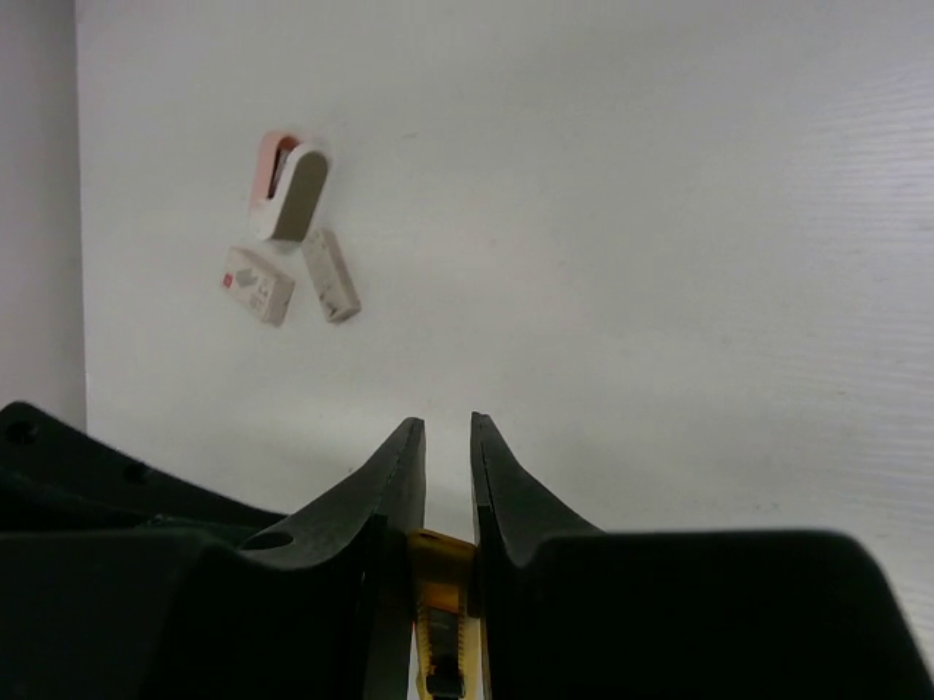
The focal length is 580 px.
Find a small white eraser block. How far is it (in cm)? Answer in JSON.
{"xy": [254, 283], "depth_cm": 37.3}
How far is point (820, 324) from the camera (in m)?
0.215
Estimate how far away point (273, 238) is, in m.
0.348
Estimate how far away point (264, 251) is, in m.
0.388
